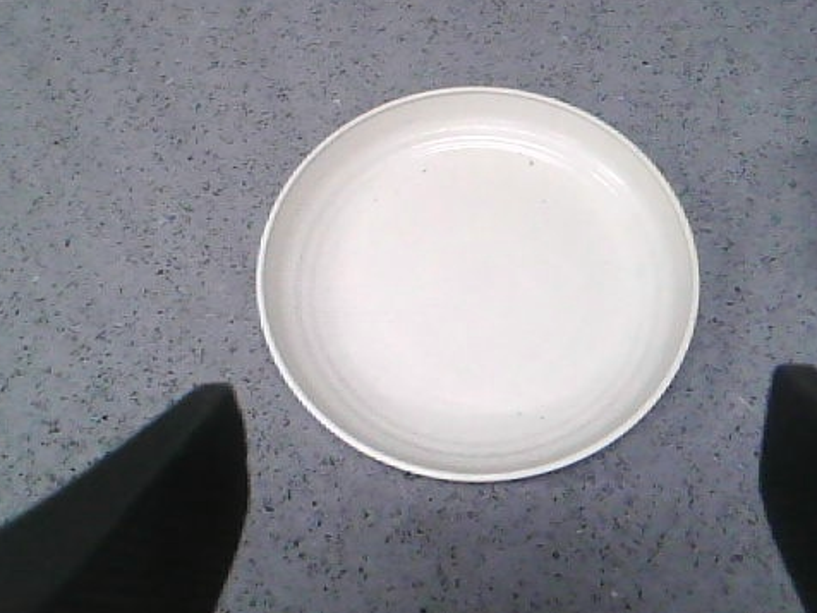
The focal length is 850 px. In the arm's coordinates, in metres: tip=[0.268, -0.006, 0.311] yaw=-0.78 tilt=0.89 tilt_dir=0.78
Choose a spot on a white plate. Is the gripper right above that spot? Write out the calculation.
White plate: at (479, 280)
Spot straight below the gripper: (477, 604)
Error right in the picture ≈ -0.002 m
Error up in the picture ≈ 0.136 m
Picture right, in the arm's axes = (cos(yaw), sin(yaw)) = (cos(-0.78), sin(-0.78)) = (0.711, -0.703)
Picture up, in the arm's axes = (-sin(yaw), cos(yaw)) = (0.703, 0.711)
Move = error right × picture right + error up × picture up = -0.002 × (0.711, -0.703) + 0.136 × (0.703, 0.711) = (0.094, 0.098) m
Goal = tip + move = (0.268, -0.006) + (0.094, 0.098) = (0.362, 0.092) m
Length of the move = √(0.094² + 0.098²) = 0.136 m
Lined up (within 0.02 m)? 0.136 ≥ 0.02, so no
